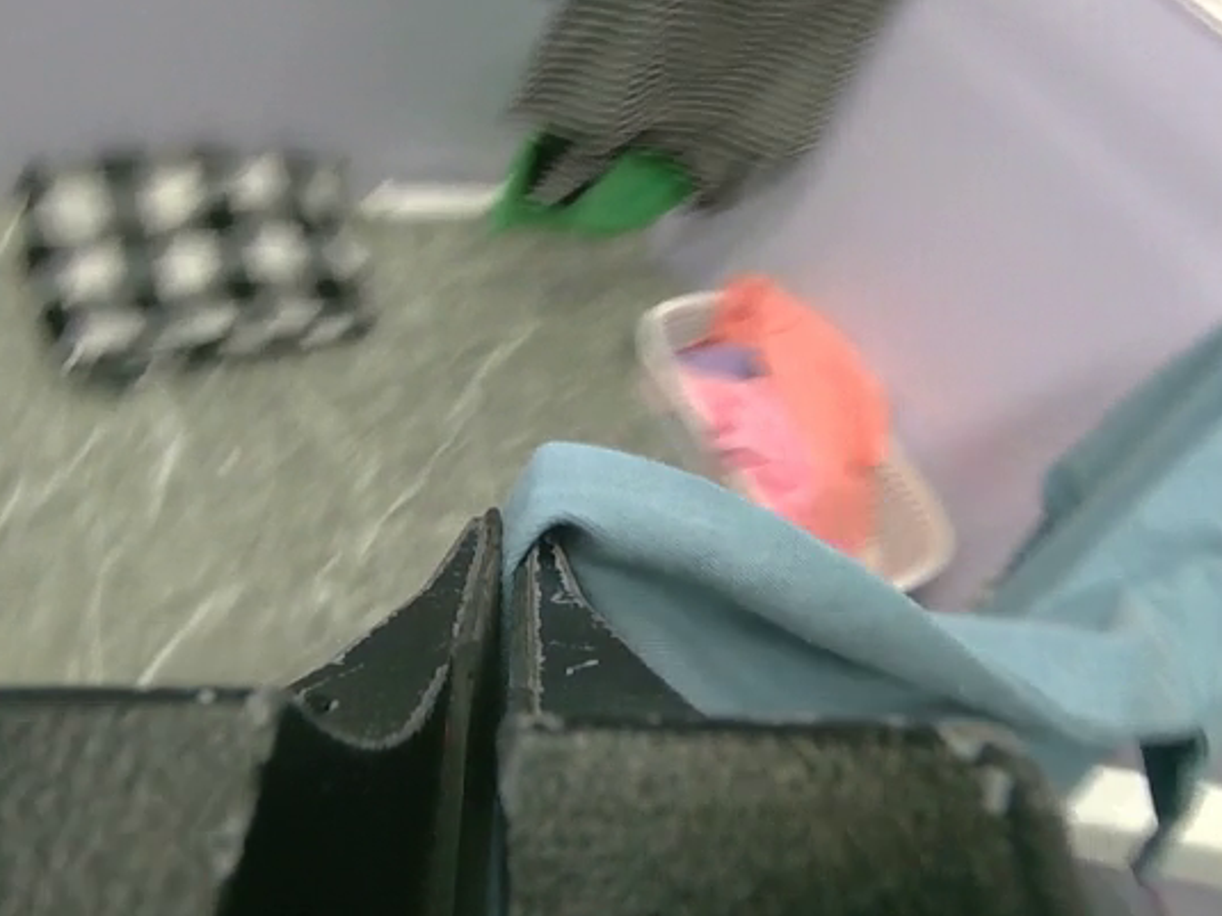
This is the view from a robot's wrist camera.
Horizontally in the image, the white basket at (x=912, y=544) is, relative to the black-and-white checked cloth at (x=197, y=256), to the right.
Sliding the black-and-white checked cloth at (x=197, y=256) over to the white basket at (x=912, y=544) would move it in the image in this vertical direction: down.
